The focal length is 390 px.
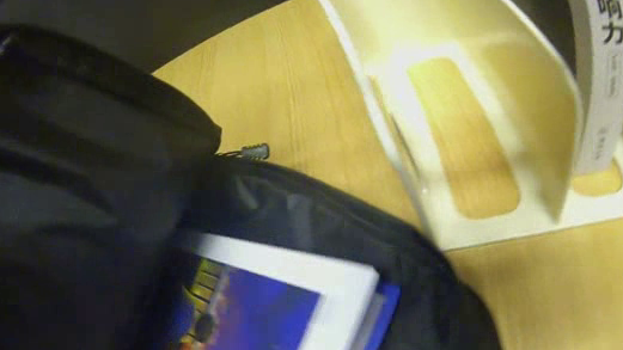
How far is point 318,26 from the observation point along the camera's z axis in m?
0.466

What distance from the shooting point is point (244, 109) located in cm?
44.4

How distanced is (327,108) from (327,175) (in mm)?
91

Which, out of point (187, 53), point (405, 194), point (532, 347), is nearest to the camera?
point (532, 347)

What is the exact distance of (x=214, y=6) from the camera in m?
0.540

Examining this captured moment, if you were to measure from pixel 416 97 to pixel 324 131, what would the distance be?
9.2 cm

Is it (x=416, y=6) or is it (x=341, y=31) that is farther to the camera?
(x=416, y=6)

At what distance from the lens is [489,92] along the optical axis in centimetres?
29.6

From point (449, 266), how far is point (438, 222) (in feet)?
0.151

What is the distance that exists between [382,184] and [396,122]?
65 mm

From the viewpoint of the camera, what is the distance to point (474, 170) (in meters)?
0.260

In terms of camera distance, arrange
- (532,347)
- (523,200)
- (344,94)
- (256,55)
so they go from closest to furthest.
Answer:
(532,347), (523,200), (344,94), (256,55)

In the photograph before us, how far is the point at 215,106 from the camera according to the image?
18.81 inches

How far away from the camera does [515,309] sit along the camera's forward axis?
0.624 feet

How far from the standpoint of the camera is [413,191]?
0.181 m

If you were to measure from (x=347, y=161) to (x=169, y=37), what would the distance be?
443 millimetres

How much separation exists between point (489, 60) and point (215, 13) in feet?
1.366

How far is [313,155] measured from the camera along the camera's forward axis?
0.342 m

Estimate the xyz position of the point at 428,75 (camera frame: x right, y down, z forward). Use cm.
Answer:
(11.1, -10.8, 33.7)

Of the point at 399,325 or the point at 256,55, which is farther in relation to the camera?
the point at 256,55

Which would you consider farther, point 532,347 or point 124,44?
point 124,44

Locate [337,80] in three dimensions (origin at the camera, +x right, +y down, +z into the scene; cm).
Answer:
(3.1, -11.1, 39.0)

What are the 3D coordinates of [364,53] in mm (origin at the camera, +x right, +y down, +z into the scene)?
(53, -128, 338)
